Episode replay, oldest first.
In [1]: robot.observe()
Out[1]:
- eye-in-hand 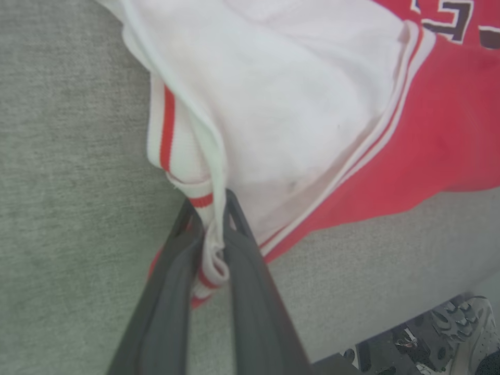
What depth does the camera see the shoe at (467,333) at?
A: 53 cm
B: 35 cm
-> A
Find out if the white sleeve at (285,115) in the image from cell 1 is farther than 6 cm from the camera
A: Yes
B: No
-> A
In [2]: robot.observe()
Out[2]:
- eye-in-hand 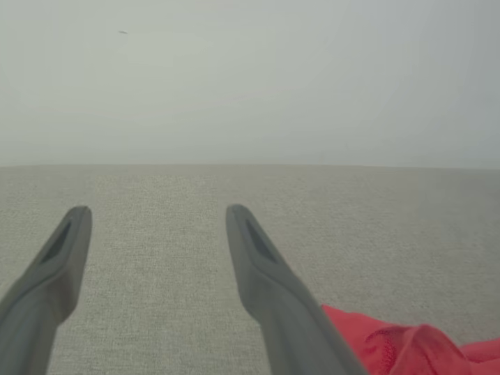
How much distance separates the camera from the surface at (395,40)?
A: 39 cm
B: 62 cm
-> B
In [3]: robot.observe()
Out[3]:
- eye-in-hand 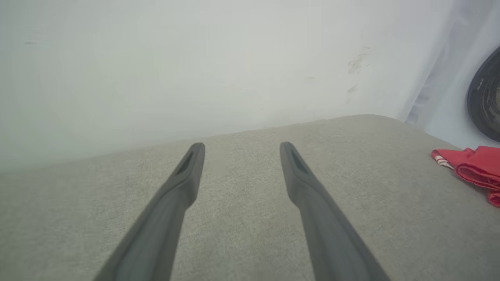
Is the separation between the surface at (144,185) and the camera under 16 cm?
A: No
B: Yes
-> A
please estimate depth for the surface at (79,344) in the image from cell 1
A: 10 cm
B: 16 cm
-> A
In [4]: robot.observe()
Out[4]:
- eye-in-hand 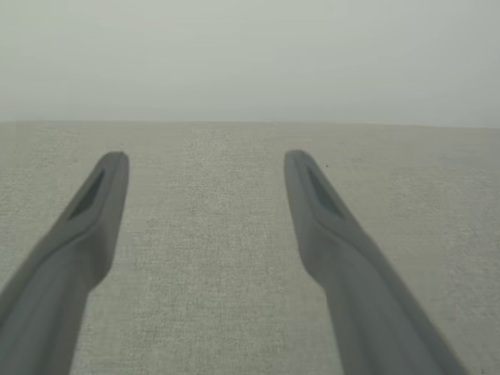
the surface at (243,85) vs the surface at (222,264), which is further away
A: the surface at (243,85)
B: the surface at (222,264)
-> A
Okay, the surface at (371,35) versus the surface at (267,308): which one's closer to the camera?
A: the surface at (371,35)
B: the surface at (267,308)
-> B
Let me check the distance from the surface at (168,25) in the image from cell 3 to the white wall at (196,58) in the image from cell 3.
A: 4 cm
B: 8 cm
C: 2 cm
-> B
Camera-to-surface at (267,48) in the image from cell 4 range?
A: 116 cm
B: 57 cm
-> B
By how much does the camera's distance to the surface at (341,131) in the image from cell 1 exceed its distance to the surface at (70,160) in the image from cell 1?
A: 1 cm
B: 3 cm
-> B
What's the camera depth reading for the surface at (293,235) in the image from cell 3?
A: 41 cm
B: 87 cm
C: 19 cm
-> C
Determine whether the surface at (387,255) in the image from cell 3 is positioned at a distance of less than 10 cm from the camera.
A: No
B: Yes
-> A
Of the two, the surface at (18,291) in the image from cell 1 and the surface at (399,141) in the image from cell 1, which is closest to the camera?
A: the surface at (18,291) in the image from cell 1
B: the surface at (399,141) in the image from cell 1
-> A
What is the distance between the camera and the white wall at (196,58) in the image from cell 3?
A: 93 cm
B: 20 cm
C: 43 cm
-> C
